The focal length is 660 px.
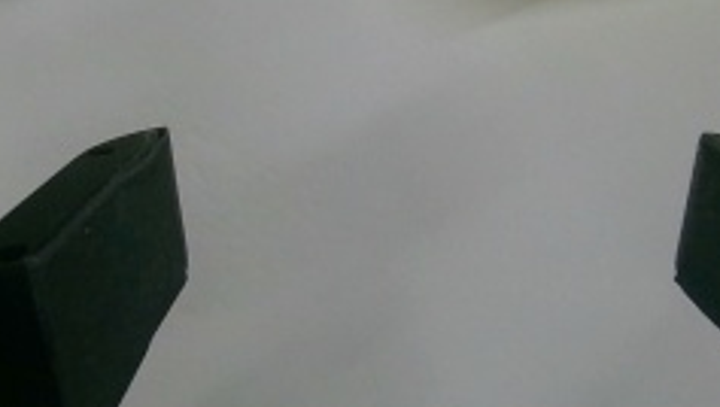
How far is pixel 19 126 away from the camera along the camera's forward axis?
188 millimetres

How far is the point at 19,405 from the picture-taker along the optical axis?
0.253 feet

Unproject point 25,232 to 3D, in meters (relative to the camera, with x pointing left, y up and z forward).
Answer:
(0.038, -0.003, 0.077)

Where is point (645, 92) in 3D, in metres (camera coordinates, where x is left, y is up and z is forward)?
(-0.102, 0.039, 0.229)

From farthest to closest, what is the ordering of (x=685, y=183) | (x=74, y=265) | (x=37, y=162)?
(x=685, y=183)
(x=37, y=162)
(x=74, y=265)

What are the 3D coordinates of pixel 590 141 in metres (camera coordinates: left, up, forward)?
(-0.078, 0.021, 0.218)

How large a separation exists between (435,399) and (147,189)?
112 mm

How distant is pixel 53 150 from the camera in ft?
0.613

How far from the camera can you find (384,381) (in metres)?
0.178

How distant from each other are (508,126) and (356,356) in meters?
0.090

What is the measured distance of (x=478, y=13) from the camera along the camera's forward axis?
9.01 inches

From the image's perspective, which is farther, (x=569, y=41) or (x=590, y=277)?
(x=569, y=41)

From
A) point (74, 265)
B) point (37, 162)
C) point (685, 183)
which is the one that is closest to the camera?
point (74, 265)

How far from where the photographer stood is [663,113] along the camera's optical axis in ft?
0.745

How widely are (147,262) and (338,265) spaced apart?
0.096m

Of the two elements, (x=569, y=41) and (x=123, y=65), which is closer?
(x=123, y=65)

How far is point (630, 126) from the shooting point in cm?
22.2

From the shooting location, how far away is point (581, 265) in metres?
0.200

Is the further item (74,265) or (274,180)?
(274,180)

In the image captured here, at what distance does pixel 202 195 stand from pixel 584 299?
0.117m

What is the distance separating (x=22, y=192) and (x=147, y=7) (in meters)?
0.069

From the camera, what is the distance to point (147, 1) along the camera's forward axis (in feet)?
0.686

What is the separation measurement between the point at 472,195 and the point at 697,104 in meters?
0.097
